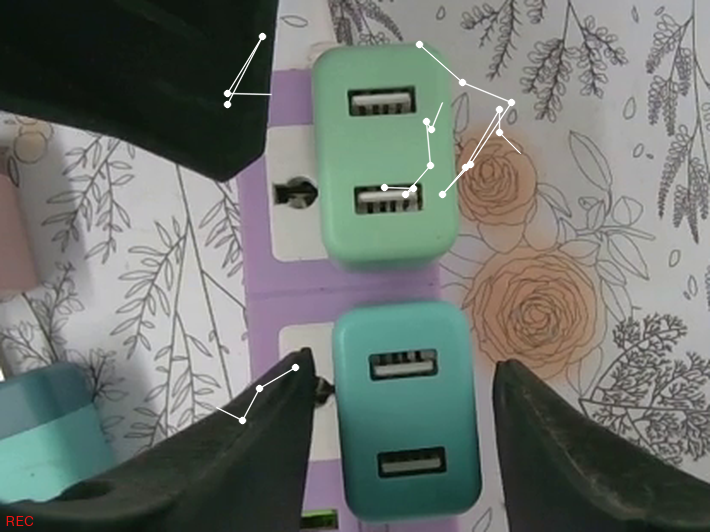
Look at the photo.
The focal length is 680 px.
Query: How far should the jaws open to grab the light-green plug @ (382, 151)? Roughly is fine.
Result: 1 inch
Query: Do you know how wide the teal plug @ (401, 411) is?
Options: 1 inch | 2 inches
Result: 1 inch
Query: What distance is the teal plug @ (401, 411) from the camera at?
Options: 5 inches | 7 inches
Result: 5 inches
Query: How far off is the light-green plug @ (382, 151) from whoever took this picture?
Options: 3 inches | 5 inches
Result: 5 inches
